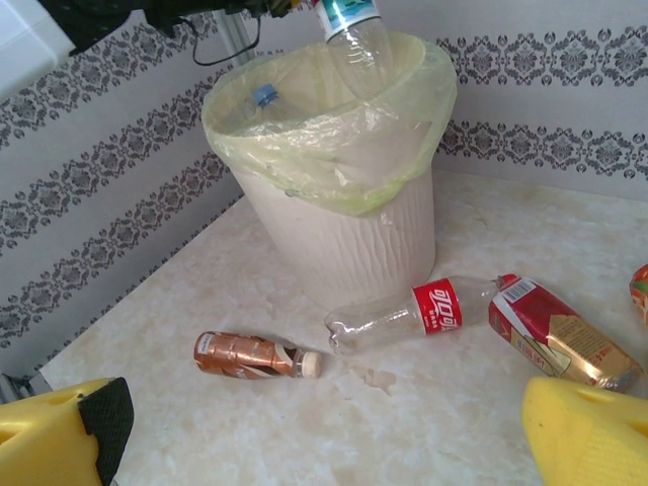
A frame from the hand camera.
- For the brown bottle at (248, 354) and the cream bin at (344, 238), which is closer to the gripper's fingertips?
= cream bin
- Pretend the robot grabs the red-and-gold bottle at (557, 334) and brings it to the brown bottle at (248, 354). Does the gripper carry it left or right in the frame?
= left
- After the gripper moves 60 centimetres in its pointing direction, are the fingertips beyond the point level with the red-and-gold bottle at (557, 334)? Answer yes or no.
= Yes.
